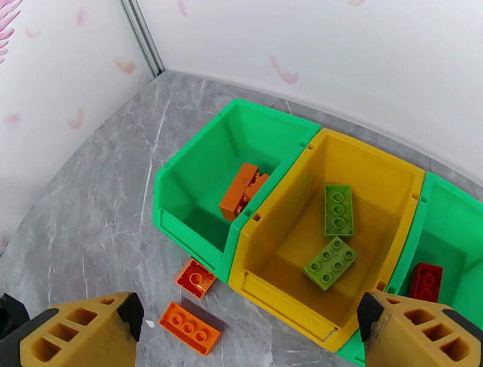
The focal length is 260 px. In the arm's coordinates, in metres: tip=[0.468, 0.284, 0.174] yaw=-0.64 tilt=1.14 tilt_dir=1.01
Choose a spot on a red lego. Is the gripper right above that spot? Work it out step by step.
Red lego: pixel (426, 274)
Spot straight below the gripper: (278, 333)
Gap right in the picture ≈ 0.156 m
Gap up in the picture ≈ 0.029 m
Picture right, in the arm's axes = (cos(yaw), sin(yaw)) = (cos(-0.64), sin(-0.64)) = (0.802, -0.597)
Picture up, in the arm's axes = (-sin(yaw), cos(yaw)) = (0.597, 0.802)
Move = gap right · picture right + gap up · picture up = 0.156 · (0.802, -0.597) + 0.029 · (0.597, 0.802) = (0.142, -0.070) m
Goal = tip + move = (0.468, 0.284) + (0.142, -0.070) = (0.610, 0.214) m
Length of the move = √(0.142² + (-0.070)²) = 0.158 m
Lined up (within 0.02 m)? 0.158 ≥ 0.02, so no
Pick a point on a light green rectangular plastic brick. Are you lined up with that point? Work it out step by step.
Light green rectangular plastic brick: pixel (335, 258)
Spot straight below the gripper: (278, 333)
Gap right in the picture ≈ 0.060 m
Gap up in the picture ≈ 0.066 m
Picture right, in the arm's axes = (cos(yaw), sin(yaw)) = (cos(-0.64), sin(-0.64)) = (0.802, -0.597)
Picture up, in the arm's axes = (-sin(yaw), cos(yaw)) = (0.597, 0.802)
Move = gap right · picture right + gap up · picture up = 0.060 · (0.802, -0.597) + 0.066 · (0.597, 0.802) = (0.088, 0.017) m
Goal = tip + move = (0.468, 0.284) + (0.088, 0.017) = (0.556, 0.301) m
Length of the move = √(0.088² + 0.017²) = 0.090 m
Lined up (within 0.02 m)? 0.090 ≥ 0.02, so no
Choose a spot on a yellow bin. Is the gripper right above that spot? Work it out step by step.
Yellow bin: pixel (282, 236)
Spot straight below the gripper: (278, 333)
Gap right in the picture ≈ 0.010 m
Gap up in the picture ≈ 0.100 m
Picture right, in the arm's axes = (cos(yaw), sin(yaw)) = (cos(-0.64), sin(-0.64)) = (0.802, -0.597)
Picture up, in the arm's axes = (-sin(yaw), cos(yaw)) = (0.597, 0.802)
Move = gap right · picture right + gap up · picture up = 0.010 · (0.802, -0.597) + 0.100 · (0.597, 0.802) = (0.068, 0.074) m
Goal = tip + move = (0.468, 0.284) + (0.068, 0.074) = (0.536, 0.358) m
Length of the move = √(0.068² + 0.074²) = 0.100 m
Lined up (within 0.02 m)? 0.100 ≥ 0.02, so no
